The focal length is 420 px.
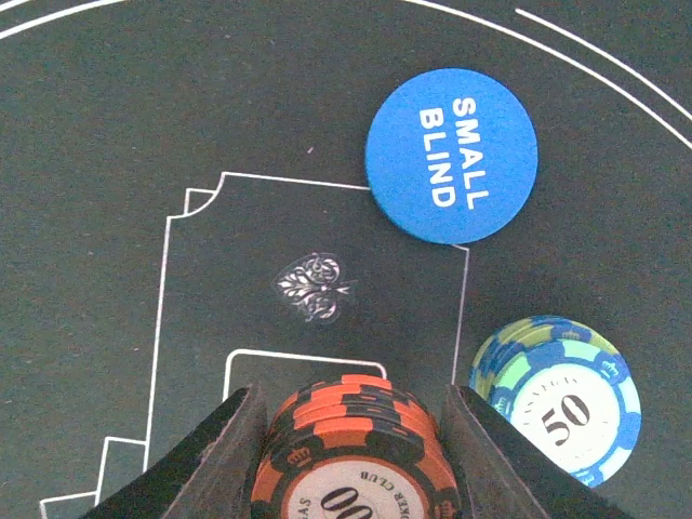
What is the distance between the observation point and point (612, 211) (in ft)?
0.41

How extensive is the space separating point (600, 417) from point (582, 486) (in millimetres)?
65

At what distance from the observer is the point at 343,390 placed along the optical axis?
0.09m

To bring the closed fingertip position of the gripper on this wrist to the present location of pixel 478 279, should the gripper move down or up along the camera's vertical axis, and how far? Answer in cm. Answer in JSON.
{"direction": "up", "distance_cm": 2.8}

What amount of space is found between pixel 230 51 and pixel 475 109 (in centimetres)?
7.1

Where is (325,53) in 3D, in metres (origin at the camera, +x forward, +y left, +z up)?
(0.120, 0.004, 0.059)

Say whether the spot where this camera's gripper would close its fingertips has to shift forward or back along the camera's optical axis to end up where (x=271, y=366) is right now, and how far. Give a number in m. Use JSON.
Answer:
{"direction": "forward", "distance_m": 0.026}

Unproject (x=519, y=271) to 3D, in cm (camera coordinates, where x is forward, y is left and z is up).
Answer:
(12.3, -5.2, -0.3)

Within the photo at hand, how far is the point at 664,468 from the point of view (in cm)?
12.7

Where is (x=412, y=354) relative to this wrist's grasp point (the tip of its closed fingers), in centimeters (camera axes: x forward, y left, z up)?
(2.7, -1.8, 0.6)

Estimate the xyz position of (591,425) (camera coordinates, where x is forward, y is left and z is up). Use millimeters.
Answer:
(107, -64, -42)

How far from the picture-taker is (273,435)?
0.09 meters

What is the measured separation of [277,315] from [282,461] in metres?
0.05

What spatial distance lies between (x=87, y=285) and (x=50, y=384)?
0.099 feet

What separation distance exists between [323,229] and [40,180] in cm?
8.1

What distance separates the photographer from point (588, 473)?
10.8 cm

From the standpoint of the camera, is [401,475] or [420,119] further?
[420,119]

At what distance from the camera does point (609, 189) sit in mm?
124

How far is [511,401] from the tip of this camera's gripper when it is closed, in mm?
42

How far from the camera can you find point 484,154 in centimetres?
11.7

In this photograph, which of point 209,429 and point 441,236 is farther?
point 441,236

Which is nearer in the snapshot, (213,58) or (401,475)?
(401,475)

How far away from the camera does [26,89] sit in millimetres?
117

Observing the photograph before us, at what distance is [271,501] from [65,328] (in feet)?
0.27

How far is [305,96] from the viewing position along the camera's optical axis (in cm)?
12.0
